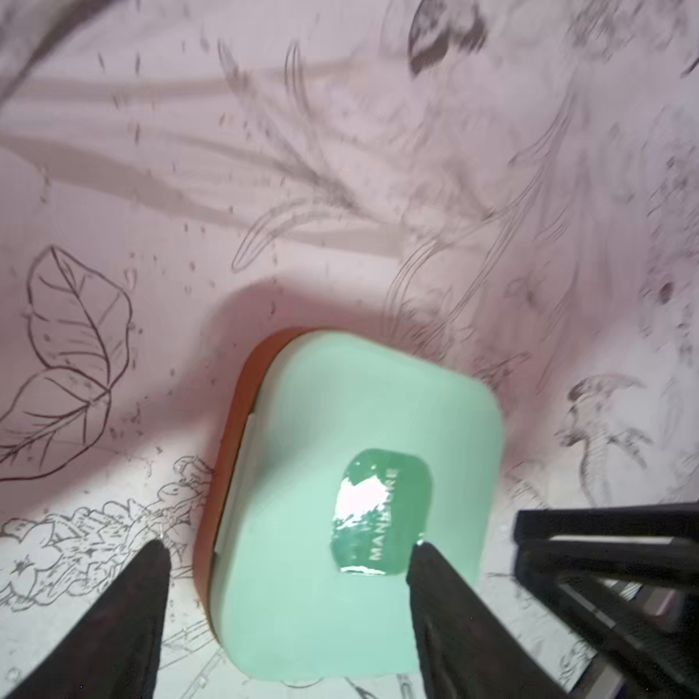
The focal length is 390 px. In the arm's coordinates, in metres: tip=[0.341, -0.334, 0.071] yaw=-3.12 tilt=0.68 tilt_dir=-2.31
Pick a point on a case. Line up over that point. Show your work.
Case: pixel (350, 423)
Where the gripper would land: (251, 523)
Error right in the image ≈ 0.035 m
Error up in the image ≈ 0.025 m
Image right, in the arm's axes = (cos(yaw), sin(yaw)) = (cos(-3.12), sin(-3.12)) = (-1.000, -0.022)
Image up, in the arm's axes = (-sin(yaw), cos(yaw)) = (0.022, -1.000)
Move = error right * image right + error up * image up = 0.035 * (-1.000, -0.022) + 0.025 * (0.022, -1.000) = (-0.034, -0.026) m
Goal = tip + move = (0.341, -0.334) + (-0.034, -0.026) = (0.307, -0.360) m
Distance to move = sqrt((-0.034)^2 + (-0.026)^2) = 0.043 m
Lined up before moving (within 0.02 m)? 0.043 >= 0.02, so no
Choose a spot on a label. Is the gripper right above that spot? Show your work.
Label: pixel (379, 508)
Where the gripper would land: (251, 523)
Error right in the image ≈ 0.048 m
Error up in the image ≈ -0.004 m
Image right, in the arm's axes = (cos(yaw), sin(yaw)) = (cos(-3.12), sin(-3.12)) = (-1.000, -0.022)
Image up, in the arm's axes = (-sin(yaw), cos(yaw)) = (0.022, -1.000)
Move = error right * image right + error up * image up = 0.048 * (-1.000, -0.022) + (-0.004) * (0.022, -1.000) = (-0.048, 0.003) m
Goal = tip + move = (0.341, -0.334) + (-0.048, 0.003) = (0.293, -0.331) m
Distance to move = sqrt((-0.048)^2 + 0.003^2) = 0.048 m
Lined up (within 0.02 m)? 0.048 >= 0.02, so no
